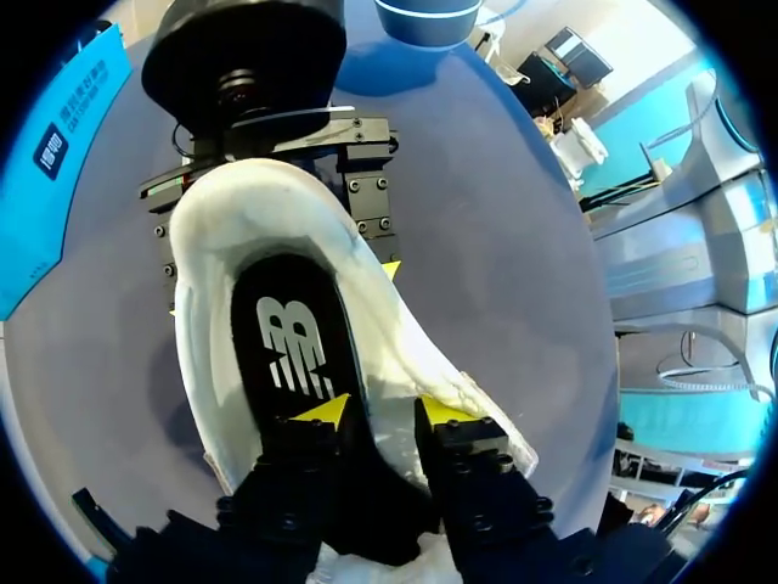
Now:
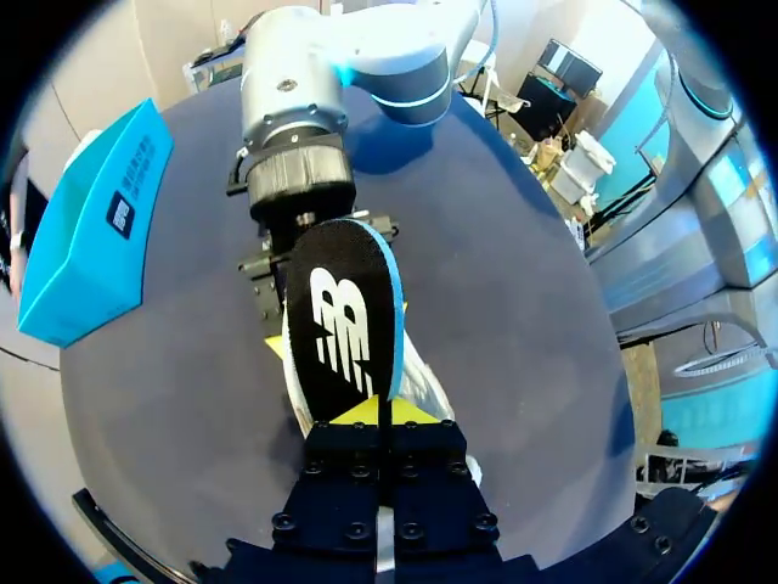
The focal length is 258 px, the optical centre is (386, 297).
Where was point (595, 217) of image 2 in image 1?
[582, 201]
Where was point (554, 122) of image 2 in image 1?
[550, 103]
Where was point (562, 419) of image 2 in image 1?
[556, 421]
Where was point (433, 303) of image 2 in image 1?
[427, 267]
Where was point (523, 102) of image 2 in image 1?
[522, 77]
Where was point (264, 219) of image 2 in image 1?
[172, 97]
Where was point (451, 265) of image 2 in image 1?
[453, 220]
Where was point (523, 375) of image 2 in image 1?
[525, 370]
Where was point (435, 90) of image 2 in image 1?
[465, 11]
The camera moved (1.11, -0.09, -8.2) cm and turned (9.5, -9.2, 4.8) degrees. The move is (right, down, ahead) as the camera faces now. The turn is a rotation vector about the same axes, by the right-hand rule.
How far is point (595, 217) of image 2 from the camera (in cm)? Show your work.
In image 1: (582, 201)
Lens distortion: too large to triangulate
Depth ≈ 81.4 cm
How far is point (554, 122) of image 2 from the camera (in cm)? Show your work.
In image 1: (550, 103)
Lens distortion: too large to triangulate
Depth ≈ 149.5 cm
